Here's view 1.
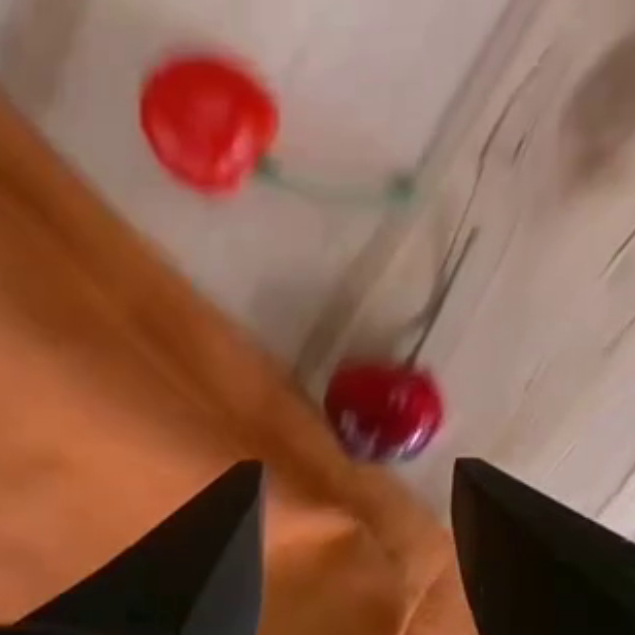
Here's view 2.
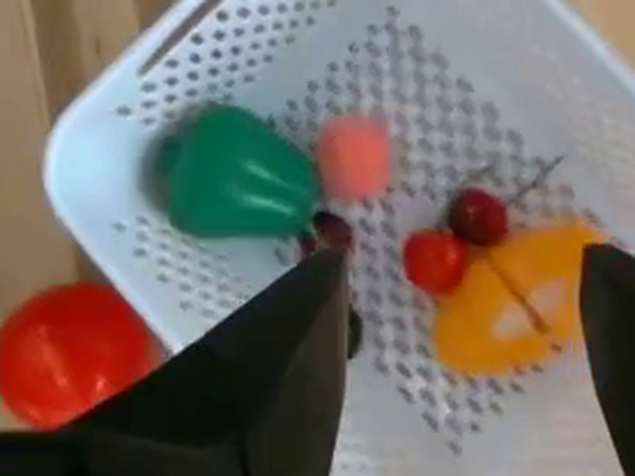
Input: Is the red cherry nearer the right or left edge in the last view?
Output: Right
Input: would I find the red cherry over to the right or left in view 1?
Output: Left
